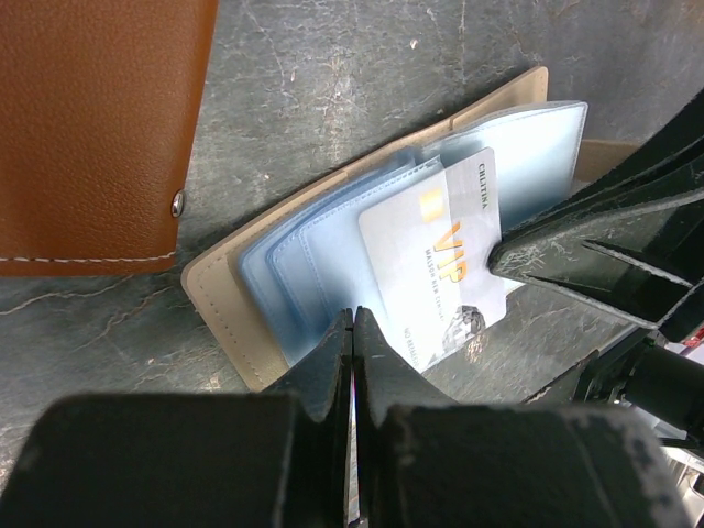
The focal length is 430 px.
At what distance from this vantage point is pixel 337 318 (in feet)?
0.446

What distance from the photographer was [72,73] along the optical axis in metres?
0.074

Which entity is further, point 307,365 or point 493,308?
point 493,308

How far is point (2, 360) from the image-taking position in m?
0.096

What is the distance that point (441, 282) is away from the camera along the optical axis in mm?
166

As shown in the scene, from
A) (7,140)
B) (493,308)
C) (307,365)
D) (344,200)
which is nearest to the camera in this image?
(7,140)

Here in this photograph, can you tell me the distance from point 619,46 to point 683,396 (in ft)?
1.011

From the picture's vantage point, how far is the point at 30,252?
79 mm

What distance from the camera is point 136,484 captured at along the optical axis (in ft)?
0.096

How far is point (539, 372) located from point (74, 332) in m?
0.287

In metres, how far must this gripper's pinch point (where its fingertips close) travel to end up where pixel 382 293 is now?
0.015

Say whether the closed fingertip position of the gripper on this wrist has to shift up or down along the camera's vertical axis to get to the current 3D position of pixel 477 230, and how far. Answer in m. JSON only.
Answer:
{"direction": "up", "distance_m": 0.033}

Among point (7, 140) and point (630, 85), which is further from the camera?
point (630, 85)

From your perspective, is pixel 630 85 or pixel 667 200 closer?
pixel 667 200

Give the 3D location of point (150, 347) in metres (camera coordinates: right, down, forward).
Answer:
(-0.057, 0.022, 0.117)

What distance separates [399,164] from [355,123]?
0.062ft

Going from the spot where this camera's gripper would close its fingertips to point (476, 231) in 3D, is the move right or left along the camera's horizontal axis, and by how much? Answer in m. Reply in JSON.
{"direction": "right", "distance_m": 0.046}

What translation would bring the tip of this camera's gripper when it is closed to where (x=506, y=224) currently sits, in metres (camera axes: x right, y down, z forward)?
(0.061, -0.036, 0.023)

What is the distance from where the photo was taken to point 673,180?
15.4 centimetres

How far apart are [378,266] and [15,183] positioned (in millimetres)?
99

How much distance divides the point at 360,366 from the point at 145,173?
6.1cm

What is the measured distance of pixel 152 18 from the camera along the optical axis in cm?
7.9

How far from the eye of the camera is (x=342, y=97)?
12.6 cm

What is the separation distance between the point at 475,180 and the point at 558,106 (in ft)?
0.138

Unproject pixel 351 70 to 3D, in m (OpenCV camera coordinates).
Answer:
(-0.002, -0.056, 0.125)

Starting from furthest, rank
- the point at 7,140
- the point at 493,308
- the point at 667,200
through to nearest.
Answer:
the point at 493,308, the point at 667,200, the point at 7,140

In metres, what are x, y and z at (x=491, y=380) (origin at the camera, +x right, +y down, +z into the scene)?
(0.080, 0.069, 0.258)
